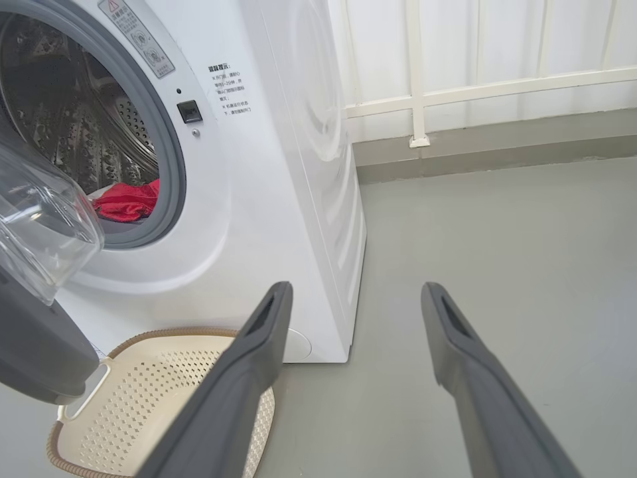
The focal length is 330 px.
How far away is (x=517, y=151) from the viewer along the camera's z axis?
1085 mm

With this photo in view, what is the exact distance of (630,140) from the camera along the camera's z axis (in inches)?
38.36

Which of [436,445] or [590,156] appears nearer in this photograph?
[436,445]

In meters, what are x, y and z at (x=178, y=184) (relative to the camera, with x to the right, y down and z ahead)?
(-0.182, -0.069, 0.447)

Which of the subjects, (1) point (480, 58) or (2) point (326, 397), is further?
(1) point (480, 58)

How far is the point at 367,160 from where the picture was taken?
127.1 centimetres

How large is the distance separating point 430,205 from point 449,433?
2.403 ft

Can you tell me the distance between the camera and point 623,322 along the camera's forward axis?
0.527 meters

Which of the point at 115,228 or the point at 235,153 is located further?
the point at 115,228

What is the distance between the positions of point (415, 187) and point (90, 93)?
954mm

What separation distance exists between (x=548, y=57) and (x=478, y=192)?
0.544 m

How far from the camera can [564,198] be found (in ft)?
2.928

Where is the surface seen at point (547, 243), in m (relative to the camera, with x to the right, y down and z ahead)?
(0.564, 0.011, 0.751)

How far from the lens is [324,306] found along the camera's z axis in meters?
0.502

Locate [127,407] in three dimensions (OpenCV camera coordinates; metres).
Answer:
(-0.346, 0.305, 0.584)

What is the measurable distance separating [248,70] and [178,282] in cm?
34.9

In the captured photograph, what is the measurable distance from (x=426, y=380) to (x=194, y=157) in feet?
1.655

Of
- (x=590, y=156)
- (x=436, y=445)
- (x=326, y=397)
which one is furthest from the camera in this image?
(x=590, y=156)

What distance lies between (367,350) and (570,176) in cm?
89.6

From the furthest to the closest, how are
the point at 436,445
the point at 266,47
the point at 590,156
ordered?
the point at 590,156 > the point at 436,445 > the point at 266,47

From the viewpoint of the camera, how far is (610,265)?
64.4cm

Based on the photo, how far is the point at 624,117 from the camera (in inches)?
42.80

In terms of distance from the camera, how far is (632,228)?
717 mm
